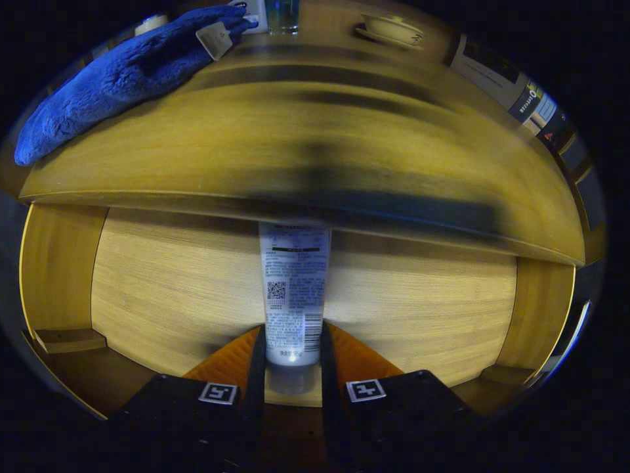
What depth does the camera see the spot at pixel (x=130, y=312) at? 13.2 cm.
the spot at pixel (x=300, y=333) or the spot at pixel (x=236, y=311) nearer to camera The spot at pixel (x=300, y=333).
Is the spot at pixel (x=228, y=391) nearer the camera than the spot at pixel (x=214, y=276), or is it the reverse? The spot at pixel (x=228, y=391).
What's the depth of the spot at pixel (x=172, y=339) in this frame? 13.8 cm.
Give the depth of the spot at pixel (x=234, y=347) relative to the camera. 10.4 cm.
